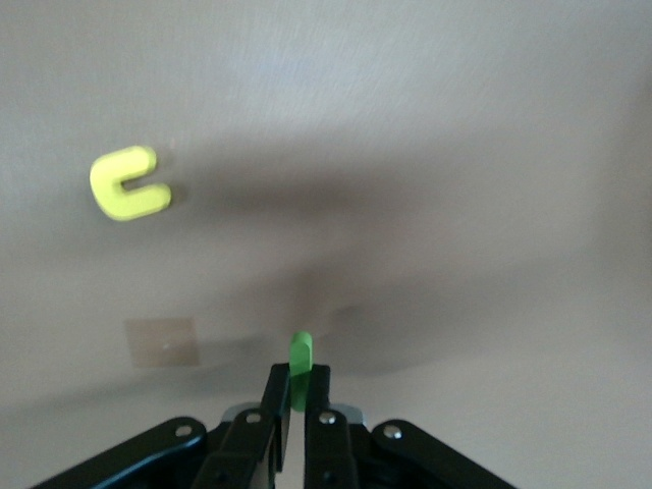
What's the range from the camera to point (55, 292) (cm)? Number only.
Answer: 16.5
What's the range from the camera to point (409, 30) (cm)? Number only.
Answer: 14.0
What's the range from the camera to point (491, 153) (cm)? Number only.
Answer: 15.2
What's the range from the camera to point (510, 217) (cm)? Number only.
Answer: 15.9
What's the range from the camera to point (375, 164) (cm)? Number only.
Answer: 15.3
